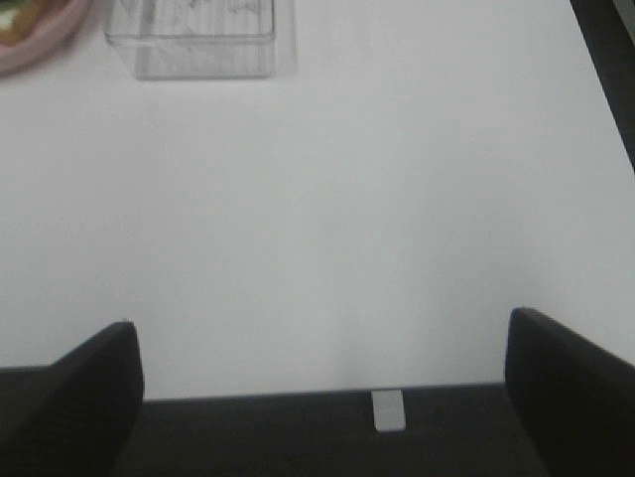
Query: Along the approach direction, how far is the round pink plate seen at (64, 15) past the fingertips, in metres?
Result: 0.349m
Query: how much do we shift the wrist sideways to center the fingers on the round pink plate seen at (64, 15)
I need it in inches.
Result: Left 7.9in
